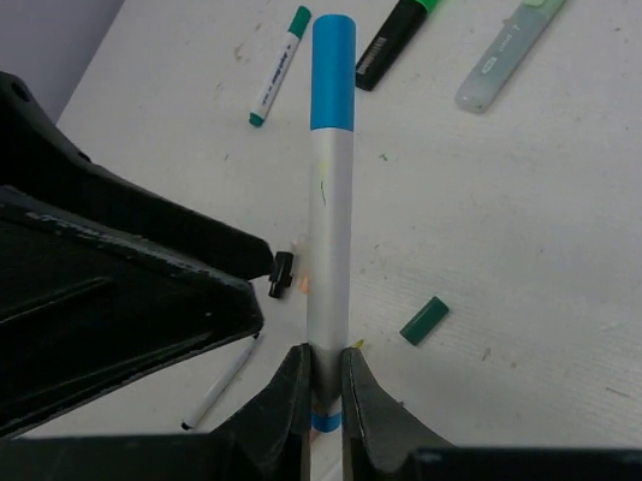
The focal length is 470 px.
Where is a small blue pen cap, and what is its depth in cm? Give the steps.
Pixel: (333, 85)
Edges: (332, 128), (334, 15)
Span in pixels = √((334 − 332)² + (128 − 15)²) = 113 px
Real span ≈ 2.9 cm
Distance from the camera = focal length × real span ÷ span in pixels = 470 × 2.9 ÷ 113 = 12.1 cm
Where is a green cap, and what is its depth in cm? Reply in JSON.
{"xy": [301, 21], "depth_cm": 42.5}
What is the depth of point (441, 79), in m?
0.334
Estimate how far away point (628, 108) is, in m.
0.263
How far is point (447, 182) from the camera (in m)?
0.304
